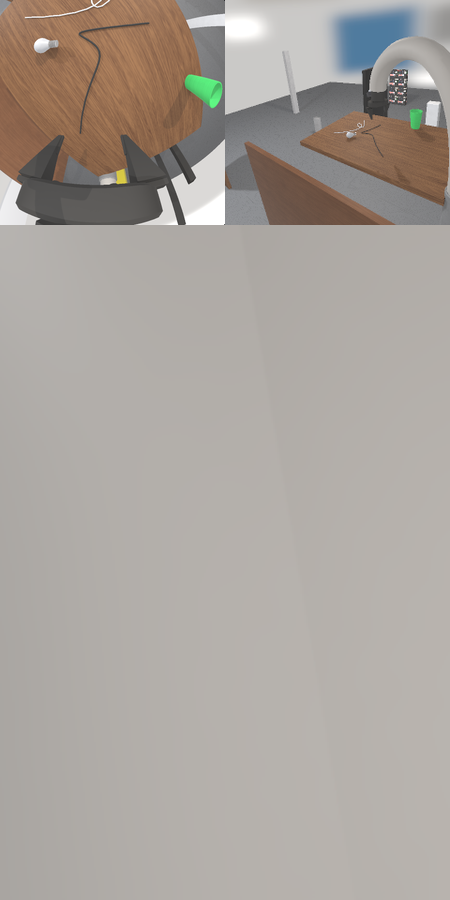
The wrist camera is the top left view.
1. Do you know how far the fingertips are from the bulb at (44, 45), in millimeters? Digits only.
196
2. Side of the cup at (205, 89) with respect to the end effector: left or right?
right
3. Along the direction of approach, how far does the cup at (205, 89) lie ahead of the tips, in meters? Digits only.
0.061
